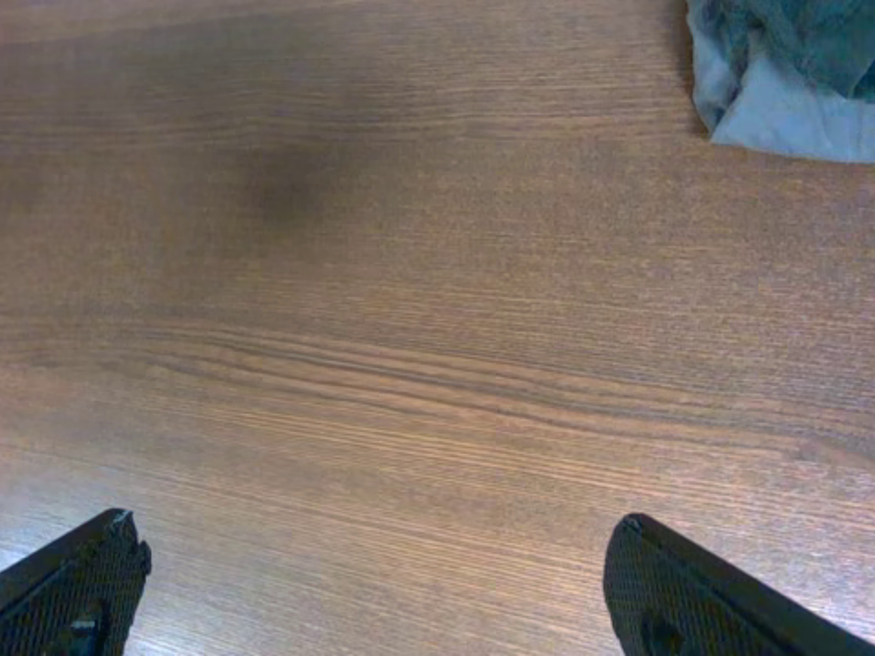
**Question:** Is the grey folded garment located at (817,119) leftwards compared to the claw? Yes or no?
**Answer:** No.

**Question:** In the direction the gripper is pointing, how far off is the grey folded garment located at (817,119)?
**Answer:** 231 mm.

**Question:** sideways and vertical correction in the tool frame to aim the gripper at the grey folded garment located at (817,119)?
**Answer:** 215 mm right / 45 mm up.

